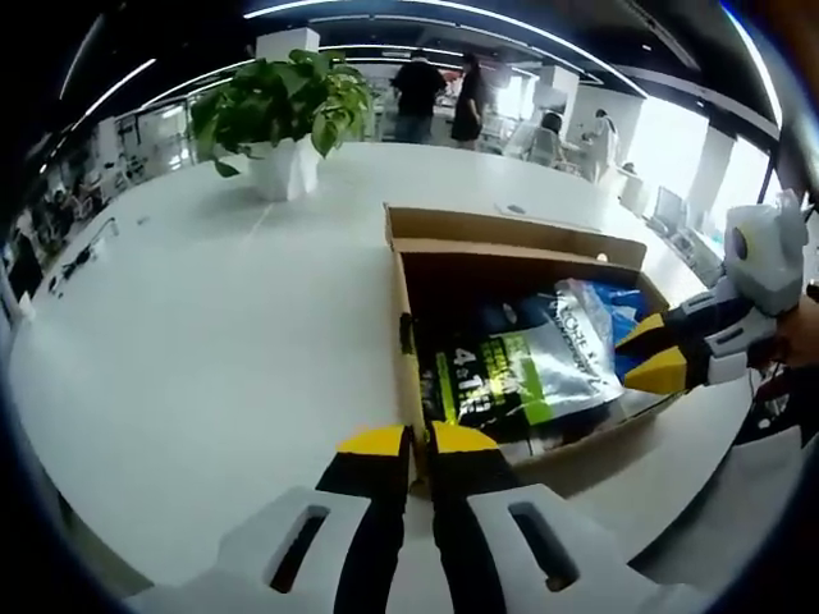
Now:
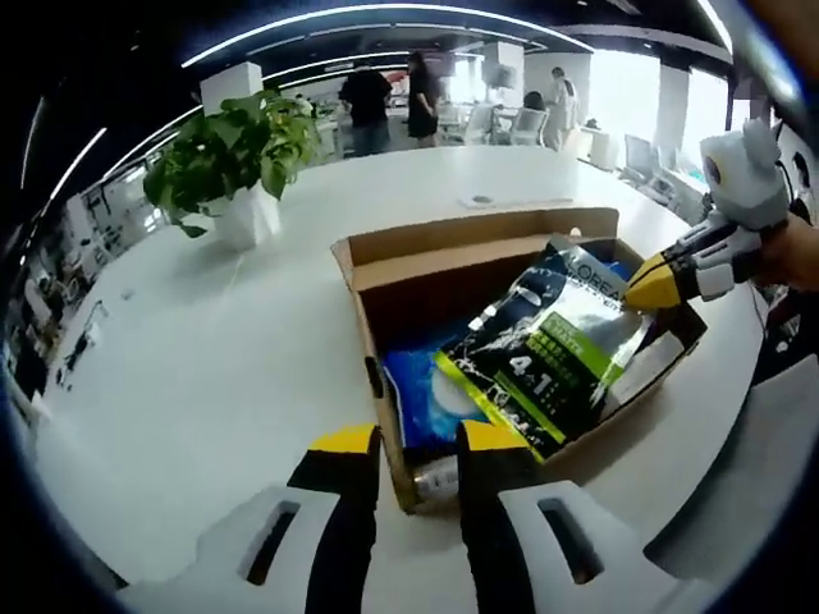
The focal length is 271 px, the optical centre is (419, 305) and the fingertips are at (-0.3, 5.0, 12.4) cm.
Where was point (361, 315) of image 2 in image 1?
[401, 274]
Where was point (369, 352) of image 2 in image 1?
[406, 309]
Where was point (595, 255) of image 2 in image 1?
[618, 282]
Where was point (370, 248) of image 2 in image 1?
[407, 224]
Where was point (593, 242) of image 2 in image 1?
[618, 268]
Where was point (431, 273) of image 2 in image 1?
[477, 253]
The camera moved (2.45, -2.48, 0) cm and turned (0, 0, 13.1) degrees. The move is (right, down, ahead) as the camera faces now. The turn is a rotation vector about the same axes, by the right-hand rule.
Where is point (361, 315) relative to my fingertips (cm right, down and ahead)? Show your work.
In image 1: (401, 274)
Lens distortion: small
Corrected for the turn = (401, 274) rotated by (0, 0, -13.1) degrees = (394, 279)
Shift in y = 279 - 315 = -36 px
Pixels from centre = 279 - 305 = -26 px
Depth = (focal length * move down - pixels from centre * move ahead) / shift = (271 * (-2.48) - (-26) * 0) / (-36) = (-672.08 - 0) / (-36) = -672.08 / (-36) = 18.7 cm
Right of the camera = (x - centre x) * depth / focal length = (361 - 419) * 18.7 / 271 = -4.0 cm
Down from the camera = (y - centre y) * depth / focal length = (315 - 305) * 18.7 / 271 = 0.7 cm
Offset = (right, down, depth) - fingertips = (-4.0, 0.7, 18.7) - (-0.3, 5.0, 12.4) = (-3.7, -4.3, 6.3) cm
If I closed now, would that point be between the fingertips? no
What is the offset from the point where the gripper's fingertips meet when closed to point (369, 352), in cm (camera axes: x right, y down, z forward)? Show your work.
In image 1: (406, 309)
Lens distortion: small
Corrected for the turn = (406, 309) rotated by (0, 0, -13.1) degrees = (407, 312)
Shift in y = 312 - 352 = -40 px
Pixels from centre = 312 - 305 = 7 px
Depth = (focal length * move down - pixels from centre * move ahead) / shift = (271 * (-2.48) - 7 * 0) / (-40) = (-672.08 - 0) / (-40) = -672.08 / (-40) = 16.8 cm
Right of the camera = (x - centre x) * depth / focal length = (369 - 419) * 16.8 / 271 = -3.1 cm
Down from the camera = (y - centre y) * depth / focal length = (352 - 305) * 16.8 / 271 = 2.9 cm
Offset = (right, down, depth) - fingertips = (-3.1, 2.9, 16.8) - (-0.3, 5.0, 12.4) = (-2.8, -2.1, 4.4) cm
If I closed now, would that point be between the fingertips? no
